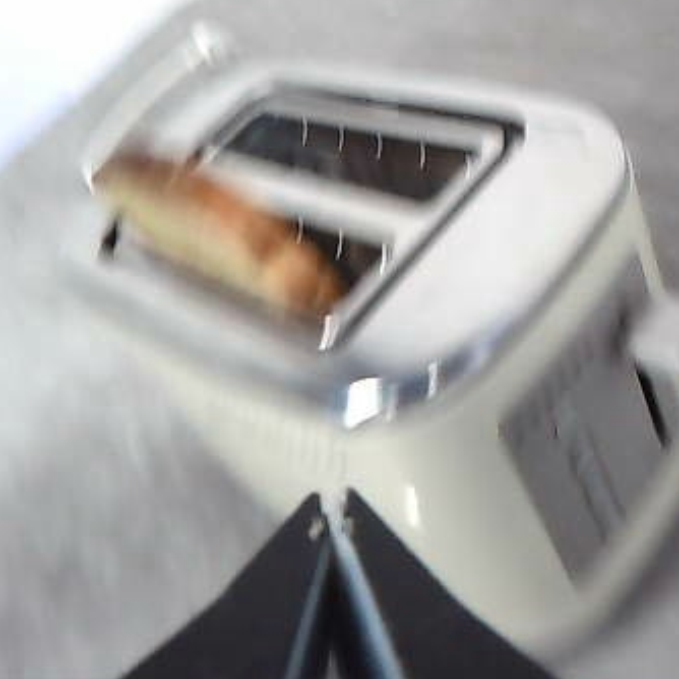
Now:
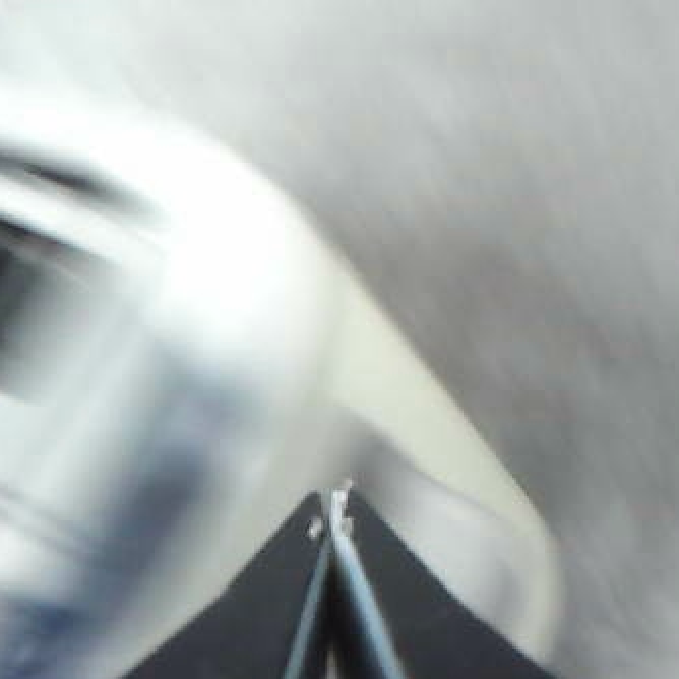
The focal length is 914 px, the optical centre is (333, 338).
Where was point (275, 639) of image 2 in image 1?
on the gripper
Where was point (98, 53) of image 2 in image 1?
hidden
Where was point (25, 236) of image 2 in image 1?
[419, 147]
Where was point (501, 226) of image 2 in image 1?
[658, 233]
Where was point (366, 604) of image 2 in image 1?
on the gripper
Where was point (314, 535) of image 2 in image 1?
on the gripper
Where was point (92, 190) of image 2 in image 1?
[482, 116]
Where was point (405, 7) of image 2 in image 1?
[582, 81]
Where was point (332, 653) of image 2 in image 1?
on the gripper
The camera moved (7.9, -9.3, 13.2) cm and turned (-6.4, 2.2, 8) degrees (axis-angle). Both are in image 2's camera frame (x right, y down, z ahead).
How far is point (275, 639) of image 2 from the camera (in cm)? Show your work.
Match in image 1: it moves with the camera, so can't triangulate
Depth by eye ≈ 8.8 cm
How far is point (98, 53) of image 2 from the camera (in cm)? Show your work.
Match in image 1: hidden, so can't triangulate
Depth by eye ≈ 63.6 cm
